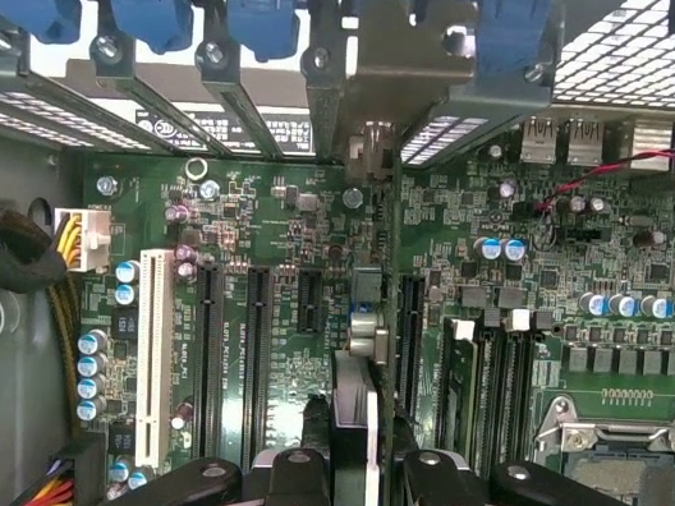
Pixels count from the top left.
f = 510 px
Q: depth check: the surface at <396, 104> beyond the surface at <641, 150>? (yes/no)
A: No
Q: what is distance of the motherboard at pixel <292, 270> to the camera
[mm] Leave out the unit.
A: 206
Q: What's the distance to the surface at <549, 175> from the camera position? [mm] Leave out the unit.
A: 205
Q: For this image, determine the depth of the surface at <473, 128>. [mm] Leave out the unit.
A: 121
